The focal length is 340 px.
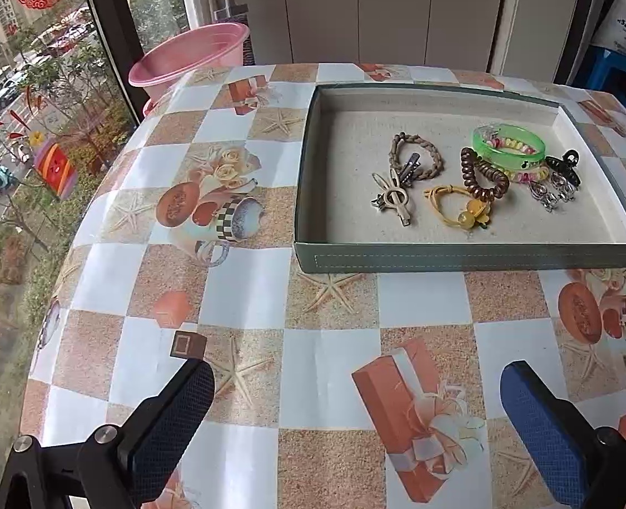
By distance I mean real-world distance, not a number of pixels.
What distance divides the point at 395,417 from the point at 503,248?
0.423 ft

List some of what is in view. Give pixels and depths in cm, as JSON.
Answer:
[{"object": "tray", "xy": [468, 256], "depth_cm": 21.1}, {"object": "pale rabbit-shaped clip", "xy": [399, 200], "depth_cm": 26.1}, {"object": "bare patterned desk", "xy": [329, 384], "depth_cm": 19.8}]

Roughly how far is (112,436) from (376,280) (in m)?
0.196

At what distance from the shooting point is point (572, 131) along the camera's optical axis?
0.915 feet

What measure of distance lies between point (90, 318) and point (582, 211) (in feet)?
1.434

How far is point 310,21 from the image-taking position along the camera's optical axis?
117.2 cm

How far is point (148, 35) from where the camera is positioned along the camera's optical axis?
3.378 feet

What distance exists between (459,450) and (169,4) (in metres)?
1.642

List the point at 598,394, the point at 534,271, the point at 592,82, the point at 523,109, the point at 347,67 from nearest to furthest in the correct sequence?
the point at 598,394, the point at 534,271, the point at 523,109, the point at 347,67, the point at 592,82

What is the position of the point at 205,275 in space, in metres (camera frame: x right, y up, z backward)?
(-0.080, -0.015, -0.248)

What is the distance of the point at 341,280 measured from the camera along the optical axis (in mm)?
239

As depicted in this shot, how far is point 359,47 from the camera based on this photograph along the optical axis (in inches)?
49.45

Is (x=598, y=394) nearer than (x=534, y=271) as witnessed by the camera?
Yes

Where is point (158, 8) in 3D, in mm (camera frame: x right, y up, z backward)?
(-659, 982, -1021)

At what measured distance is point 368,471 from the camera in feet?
0.542

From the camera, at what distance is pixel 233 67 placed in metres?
0.445

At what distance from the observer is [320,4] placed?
1102mm

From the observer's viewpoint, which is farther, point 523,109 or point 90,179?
point 90,179
